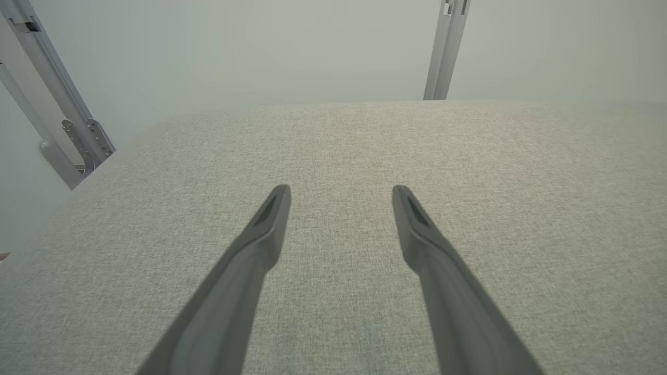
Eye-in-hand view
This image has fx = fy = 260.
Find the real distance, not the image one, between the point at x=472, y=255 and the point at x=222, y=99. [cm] Approx. 73.5 centimetres
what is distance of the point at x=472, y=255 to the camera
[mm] Approx. 190 millimetres
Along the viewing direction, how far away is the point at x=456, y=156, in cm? Approx. 28.5 centimetres
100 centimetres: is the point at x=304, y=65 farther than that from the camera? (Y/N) N
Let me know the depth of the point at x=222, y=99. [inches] Approx. 28.3 inches
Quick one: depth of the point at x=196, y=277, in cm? Approx. 18.3 centimetres
